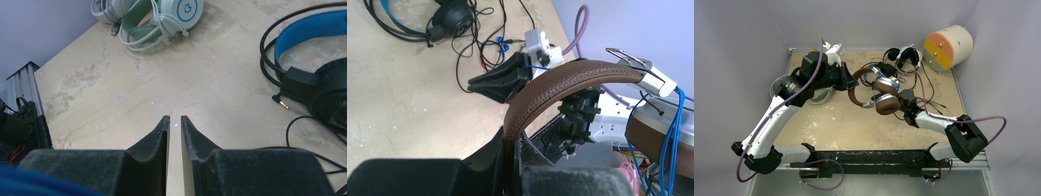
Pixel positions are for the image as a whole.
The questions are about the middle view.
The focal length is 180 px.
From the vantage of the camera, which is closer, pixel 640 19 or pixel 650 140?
pixel 650 140

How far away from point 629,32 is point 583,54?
7.95 inches

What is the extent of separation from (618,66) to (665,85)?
3.7cm

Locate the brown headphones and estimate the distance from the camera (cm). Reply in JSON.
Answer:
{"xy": [559, 83], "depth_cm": 9.9}

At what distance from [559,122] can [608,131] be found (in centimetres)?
20.4

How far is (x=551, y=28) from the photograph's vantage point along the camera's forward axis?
723 mm

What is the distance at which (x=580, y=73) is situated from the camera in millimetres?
99

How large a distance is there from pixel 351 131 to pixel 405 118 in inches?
3.69

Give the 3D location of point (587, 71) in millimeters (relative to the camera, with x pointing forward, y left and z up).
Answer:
(99, -37, 16)

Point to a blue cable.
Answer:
(674,122)

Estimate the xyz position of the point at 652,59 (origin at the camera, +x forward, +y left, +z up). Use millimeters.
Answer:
(606, -452, 139)

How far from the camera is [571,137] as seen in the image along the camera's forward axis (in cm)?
58.5

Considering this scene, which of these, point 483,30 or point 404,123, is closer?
point 404,123

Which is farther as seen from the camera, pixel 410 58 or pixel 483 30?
pixel 483 30

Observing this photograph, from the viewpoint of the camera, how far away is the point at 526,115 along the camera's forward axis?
0.10 metres

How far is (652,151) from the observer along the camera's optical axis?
0.14m

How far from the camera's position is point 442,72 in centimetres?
46.5

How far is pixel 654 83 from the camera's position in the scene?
11.1 centimetres

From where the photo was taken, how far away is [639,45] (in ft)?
2.03
